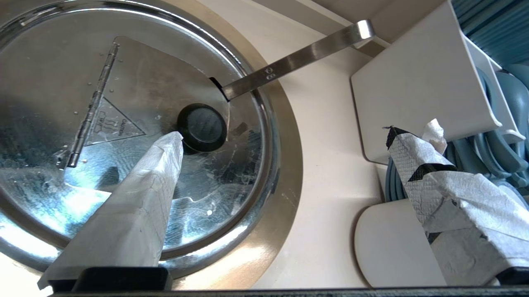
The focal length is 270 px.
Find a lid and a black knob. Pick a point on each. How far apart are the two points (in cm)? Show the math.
Lid: pixel (137, 78), depth: about 21.0 cm
Black knob: pixel (202, 126), depth: about 21.1 cm
Difference in the image plane: about 6.4 cm
Depth difference = 21.1 - 21.0 = 0.1 cm
Total distance = sqrt(difference in the image plane^2 + depth difference^2) = sqrt(6.4^2 + 0.1^2) = 6.4 cm
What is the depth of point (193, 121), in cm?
20.8
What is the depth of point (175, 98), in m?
0.222
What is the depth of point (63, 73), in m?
0.182
